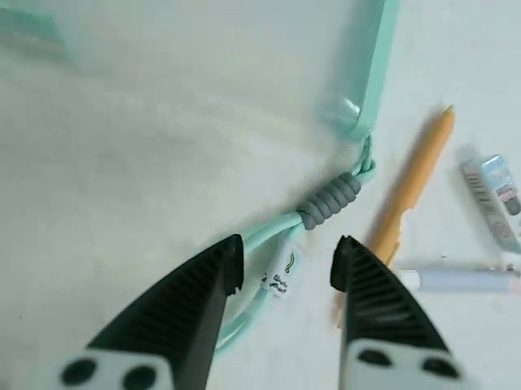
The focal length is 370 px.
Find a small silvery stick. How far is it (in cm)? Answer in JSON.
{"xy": [496, 199], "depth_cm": 21.7}
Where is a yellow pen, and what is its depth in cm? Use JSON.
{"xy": [411, 191], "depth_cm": 21.3}
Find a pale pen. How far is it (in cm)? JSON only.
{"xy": [460, 280], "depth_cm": 21.7}
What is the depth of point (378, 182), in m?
0.217
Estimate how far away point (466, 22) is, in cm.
22.6
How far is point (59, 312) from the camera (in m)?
0.190
